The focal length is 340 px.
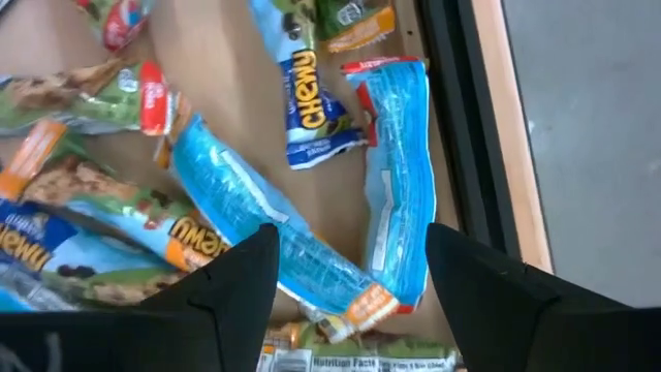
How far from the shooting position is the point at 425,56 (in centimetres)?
16.3

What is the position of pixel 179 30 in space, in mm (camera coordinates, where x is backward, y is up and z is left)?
(-171, 78, 76)

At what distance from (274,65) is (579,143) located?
112.8cm

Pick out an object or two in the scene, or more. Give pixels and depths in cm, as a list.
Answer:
- black frame rail [453,123]: 15.6 cm

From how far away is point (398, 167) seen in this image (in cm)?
14.4

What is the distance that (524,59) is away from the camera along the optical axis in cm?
98.4

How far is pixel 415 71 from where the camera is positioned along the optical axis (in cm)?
14.9

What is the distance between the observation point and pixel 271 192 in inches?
6.12

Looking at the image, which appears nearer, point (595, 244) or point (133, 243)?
point (133, 243)

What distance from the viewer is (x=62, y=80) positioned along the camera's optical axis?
0.14 m

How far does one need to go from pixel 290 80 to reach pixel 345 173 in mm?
53

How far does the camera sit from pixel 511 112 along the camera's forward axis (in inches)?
6.25

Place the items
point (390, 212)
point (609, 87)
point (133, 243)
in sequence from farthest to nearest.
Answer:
point (609, 87) > point (133, 243) > point (390, 212)

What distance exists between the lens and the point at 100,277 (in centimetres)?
15.2

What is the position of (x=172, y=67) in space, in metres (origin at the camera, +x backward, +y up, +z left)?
(-0.172, 0.059, 0.080)

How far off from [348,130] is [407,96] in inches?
1.19

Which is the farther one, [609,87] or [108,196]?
[609,87]

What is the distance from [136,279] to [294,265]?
0.07 m
